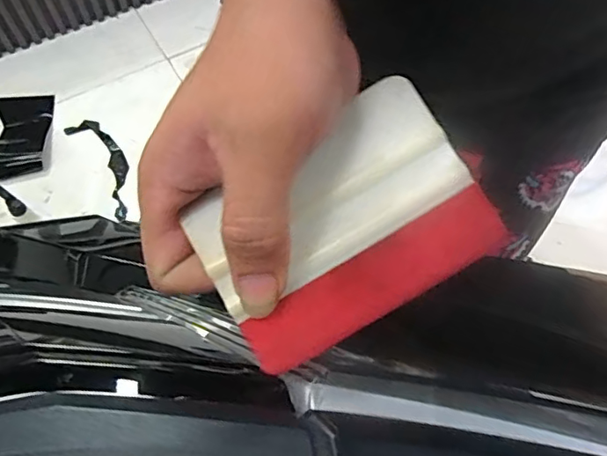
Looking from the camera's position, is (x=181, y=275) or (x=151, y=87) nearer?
(x=181, y=275)

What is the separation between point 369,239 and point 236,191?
0.176ft

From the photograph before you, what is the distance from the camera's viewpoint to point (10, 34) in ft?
5.152

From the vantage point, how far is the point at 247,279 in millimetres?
192

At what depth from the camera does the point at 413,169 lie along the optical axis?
0.199 meters

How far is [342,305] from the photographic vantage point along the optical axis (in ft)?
0.653

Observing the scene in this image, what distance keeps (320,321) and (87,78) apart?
1.609 metres

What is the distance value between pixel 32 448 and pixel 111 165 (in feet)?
4.512

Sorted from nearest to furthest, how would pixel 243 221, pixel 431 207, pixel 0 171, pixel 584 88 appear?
pixel 243 221 → pixel 431 207 → pixel 584 88 → pixel 0 171

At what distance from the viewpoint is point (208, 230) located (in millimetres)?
204

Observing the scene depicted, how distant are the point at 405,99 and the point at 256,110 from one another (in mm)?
62

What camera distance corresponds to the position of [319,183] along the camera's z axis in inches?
7.93

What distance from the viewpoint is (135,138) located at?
1533 millimetres

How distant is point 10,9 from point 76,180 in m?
0.539

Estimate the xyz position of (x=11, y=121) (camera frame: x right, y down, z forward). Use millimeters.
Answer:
(-813, -298, 1518)

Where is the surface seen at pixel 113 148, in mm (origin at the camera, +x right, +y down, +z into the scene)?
(-520, -217, 1487)

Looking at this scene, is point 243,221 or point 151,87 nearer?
point 243,221

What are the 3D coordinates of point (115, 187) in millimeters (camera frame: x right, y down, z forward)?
(-492, -107, 1427)

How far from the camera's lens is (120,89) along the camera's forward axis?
1.591 meters

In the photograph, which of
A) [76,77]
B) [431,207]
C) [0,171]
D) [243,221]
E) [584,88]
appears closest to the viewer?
[243,221]

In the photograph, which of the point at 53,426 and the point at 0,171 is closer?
the point at 53,426

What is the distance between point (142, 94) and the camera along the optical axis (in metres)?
1.604
